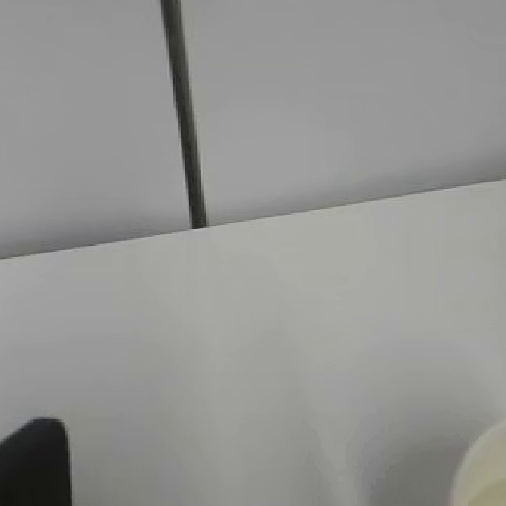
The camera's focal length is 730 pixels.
From the lens, the cup at pixel (500, 480) is about 23.7 centimetres away.
You point straight at the cup at pixel (500, 480) after moving 6.1 centimetres right and 7.4 centimetres down.
